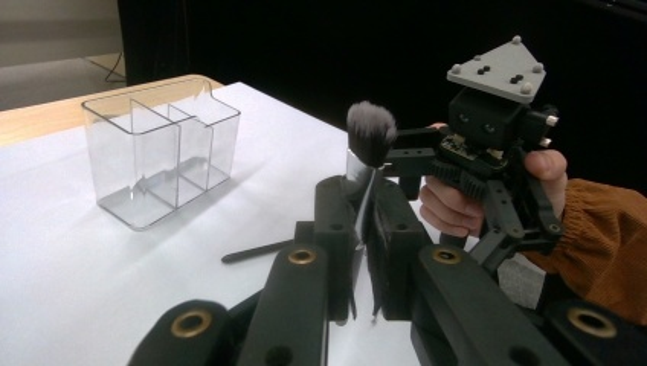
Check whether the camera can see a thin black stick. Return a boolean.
true

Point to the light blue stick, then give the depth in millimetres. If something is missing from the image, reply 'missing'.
missing

